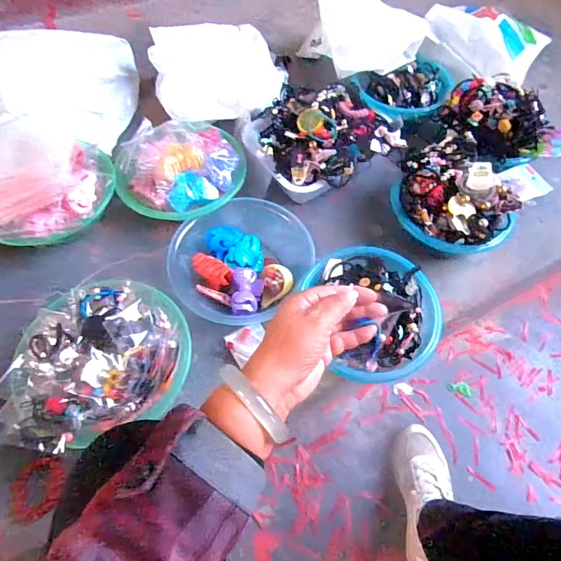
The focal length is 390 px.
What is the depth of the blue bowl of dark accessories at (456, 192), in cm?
72.0
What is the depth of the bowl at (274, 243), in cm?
68.3
